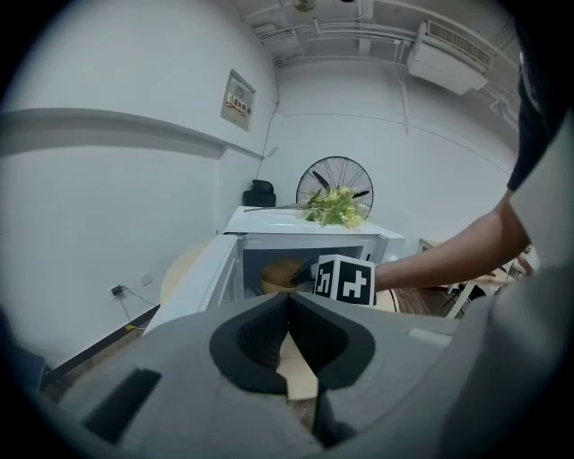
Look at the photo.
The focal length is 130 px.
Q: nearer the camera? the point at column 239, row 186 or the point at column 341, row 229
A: the point at column 341, row 229
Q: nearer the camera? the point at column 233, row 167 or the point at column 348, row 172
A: the point at column 348, row 172
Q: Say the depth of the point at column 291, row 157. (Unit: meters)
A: approx. 1.71 metres
